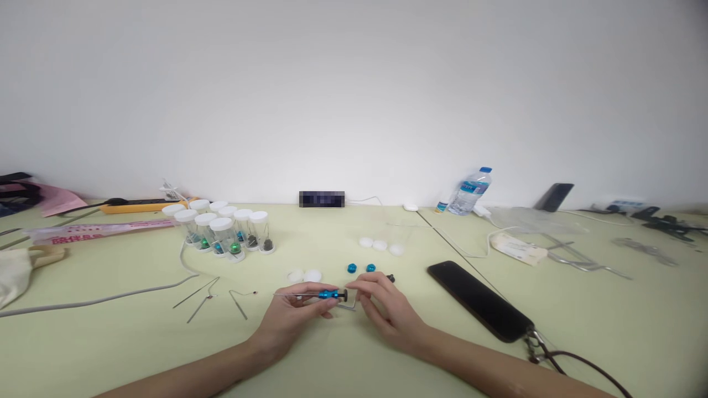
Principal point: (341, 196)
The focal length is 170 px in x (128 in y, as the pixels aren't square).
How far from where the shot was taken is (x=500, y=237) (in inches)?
19.74

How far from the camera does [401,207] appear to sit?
2.180 ft

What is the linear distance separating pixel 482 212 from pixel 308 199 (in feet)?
2.078

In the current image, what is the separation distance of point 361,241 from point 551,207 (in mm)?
870

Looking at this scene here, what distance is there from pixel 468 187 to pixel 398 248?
0.401 m

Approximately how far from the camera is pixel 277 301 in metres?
0.242

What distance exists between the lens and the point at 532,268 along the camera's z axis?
16.07 inches

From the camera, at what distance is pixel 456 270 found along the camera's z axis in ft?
1.232

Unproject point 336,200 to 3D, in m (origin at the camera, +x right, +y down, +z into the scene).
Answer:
(-0.018, 0.018, 0.632)

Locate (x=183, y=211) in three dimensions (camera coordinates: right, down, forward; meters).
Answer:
(-0.310, 0.039, 0.341)

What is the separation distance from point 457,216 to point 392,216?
251 millimetres

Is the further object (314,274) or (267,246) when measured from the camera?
(267,246)

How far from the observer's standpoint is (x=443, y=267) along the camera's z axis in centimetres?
38.4

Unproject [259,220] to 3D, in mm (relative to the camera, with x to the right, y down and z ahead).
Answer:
(-160, 61, 338)

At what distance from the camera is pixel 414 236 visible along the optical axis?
1.612 ft

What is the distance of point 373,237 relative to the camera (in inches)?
18.54

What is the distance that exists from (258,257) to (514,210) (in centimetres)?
93.8

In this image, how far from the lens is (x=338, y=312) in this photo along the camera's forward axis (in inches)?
11.40

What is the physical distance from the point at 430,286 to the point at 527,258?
29.4 cm
